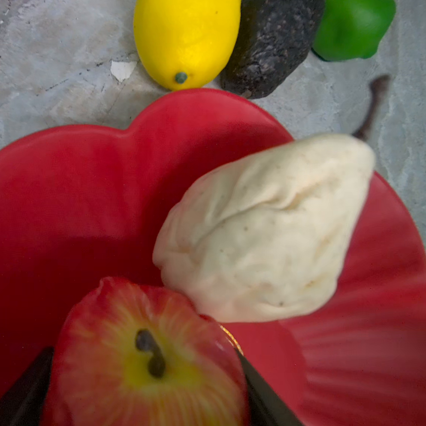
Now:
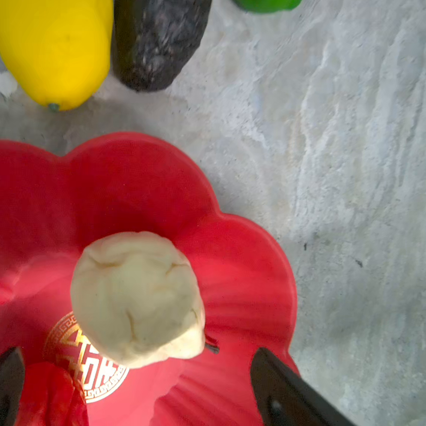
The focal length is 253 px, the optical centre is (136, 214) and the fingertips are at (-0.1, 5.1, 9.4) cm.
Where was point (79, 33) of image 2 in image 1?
[226, 11]
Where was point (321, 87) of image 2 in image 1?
[393, 130]
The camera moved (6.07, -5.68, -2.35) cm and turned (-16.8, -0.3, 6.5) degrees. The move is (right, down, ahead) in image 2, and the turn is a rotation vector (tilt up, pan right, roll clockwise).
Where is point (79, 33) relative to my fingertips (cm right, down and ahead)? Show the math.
In image 1: (226, 11)
Lens distortion: small
Corrected for the turn = (226, 11) rotated by (16.8, 0.3, -6.5) degrees = (225, -170)
Shift in y = -170 - 33 = -203 px
Pixels from centre = -170 - 214 = -384 px
Depth = (focal length * move down - pixels from centre * move ahead) / shift = (253 * (-5.68) - (-384) * (-2.35)) / (-203) = (-1437.04 - 902.4) / (-203) = -2339.44 / (-203) = 11.5 cm
Right of the camera ≈ -2.6 cm
Down from the camera ≈ -7.7 cm
From the fingertips = (right, down, depth) - fingertips = (-2.6, -7.7, 11.5) - (-0.1, 5.1, 9.4) = (-2.5, -12.8, 2.1) cm
Would the fingertips close on that exact spot? no
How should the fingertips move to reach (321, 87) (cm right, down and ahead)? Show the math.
In image 1: (393, 130)
Lens distortion: small
Corrected for the turn = (393, 130) rotated by (16.8, 0.3, -6.5) degrees = (425, -2)
Shift in x = 425 - 321 = 104 px
Pixels from centre = 425 - 136 = 289 px
Depth = (focal length * move right - pixels from centre * move ahead) / shift = (253 * 6.07 - 289 * (-2.35)) / 104 = (1535.71 - (-679.15)) / 104 = 2214.86 / 104 = 21.3 cm
Right of the camera ≈ 15.7 cm
Down from the camera ≈ -10.1 cm
From the fingertips = (right, down, depth) - fingertips = (15.7, -10.1, 21.3) - (-0.1, 5.1, 9.4) = (15.8, -15.2, 11.9) cm
Would the fingertips close on that exact spot? no
